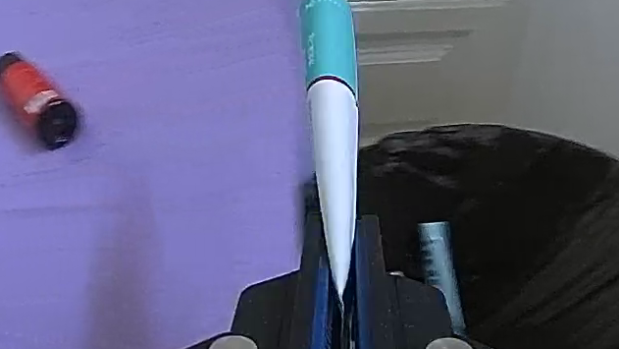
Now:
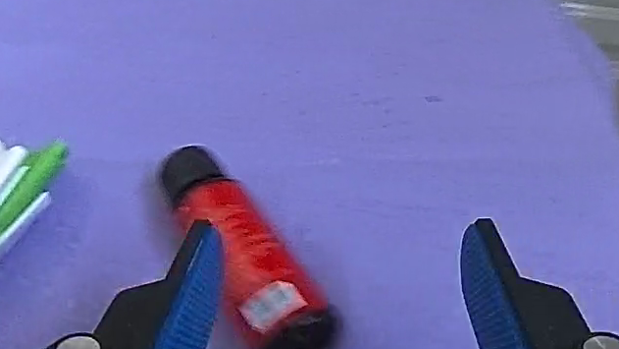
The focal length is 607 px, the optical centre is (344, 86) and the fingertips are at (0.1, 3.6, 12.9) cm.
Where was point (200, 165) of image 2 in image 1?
[13, 60]
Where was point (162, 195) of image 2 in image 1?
out of view
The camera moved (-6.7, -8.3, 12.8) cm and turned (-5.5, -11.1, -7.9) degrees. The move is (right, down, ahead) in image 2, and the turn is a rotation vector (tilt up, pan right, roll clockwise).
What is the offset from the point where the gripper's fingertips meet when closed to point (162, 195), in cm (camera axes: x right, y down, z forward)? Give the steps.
In image 1: out of view, so can't triangulate
Depth ≈ 18.4 cm
Right of the camera ≈ -5.8 cm
Down from the camera ≈ 3.4 cm
Offset = (right, down, depth) - fingertips = (-5.8, 3.4, 18.4) - (0.1, 3.6, 12.9) = (-5.9, -0.2, 5.5) cm
If I closed now, would that point be between the fingertips? no
